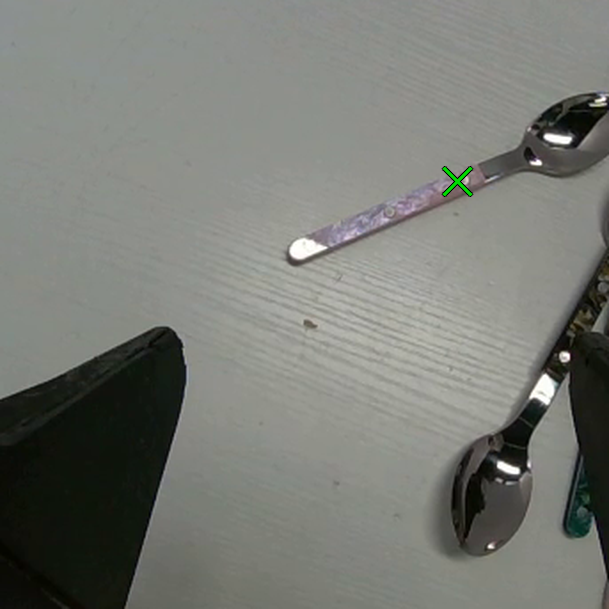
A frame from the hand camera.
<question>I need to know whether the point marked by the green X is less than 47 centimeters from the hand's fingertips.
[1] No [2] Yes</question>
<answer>2</answer>
